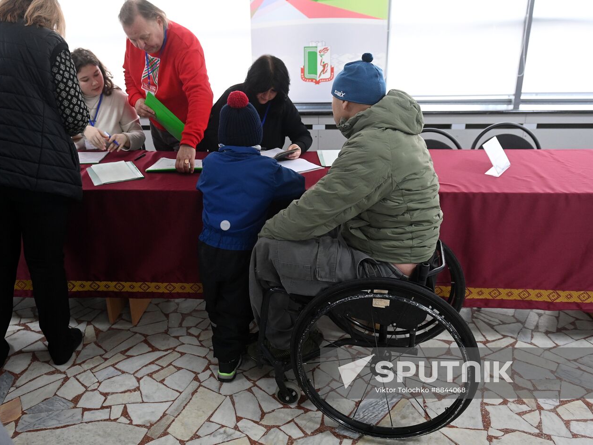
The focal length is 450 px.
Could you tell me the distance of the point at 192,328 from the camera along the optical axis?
2.04 metres

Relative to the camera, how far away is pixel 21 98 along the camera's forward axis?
4.64 ft

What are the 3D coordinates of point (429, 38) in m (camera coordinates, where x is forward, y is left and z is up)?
(3.34, -0.99, 1.37)

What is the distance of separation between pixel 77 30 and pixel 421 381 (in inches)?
138

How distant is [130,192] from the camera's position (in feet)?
5.85

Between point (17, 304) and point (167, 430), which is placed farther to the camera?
point (17, 304)

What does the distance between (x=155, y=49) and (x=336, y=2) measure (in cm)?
165

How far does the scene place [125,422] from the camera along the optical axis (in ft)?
5.02

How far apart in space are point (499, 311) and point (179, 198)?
1.57 metres

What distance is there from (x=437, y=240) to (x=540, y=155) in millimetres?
1081

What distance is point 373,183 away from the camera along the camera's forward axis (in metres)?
1.27

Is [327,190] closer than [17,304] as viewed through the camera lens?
Yes

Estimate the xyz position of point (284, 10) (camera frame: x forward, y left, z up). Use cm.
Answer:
(324, 9, 153)

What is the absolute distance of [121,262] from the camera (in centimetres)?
191

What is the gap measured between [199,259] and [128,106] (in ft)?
4.19

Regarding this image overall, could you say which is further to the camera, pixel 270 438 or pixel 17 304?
pixel 17 304

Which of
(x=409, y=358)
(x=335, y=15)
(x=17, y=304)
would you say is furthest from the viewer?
(x=335, y=15)

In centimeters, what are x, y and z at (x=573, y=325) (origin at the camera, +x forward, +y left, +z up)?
(204, -126, -47)

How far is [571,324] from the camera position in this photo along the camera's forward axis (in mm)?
2045

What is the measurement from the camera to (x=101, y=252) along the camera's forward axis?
1.89 m

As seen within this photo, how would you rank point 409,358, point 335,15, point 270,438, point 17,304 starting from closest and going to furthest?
point 270,438
point 409,358
point 17,304
point 335,15

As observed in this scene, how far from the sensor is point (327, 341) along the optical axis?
1.94 m

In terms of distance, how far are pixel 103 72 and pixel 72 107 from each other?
3.19 feet
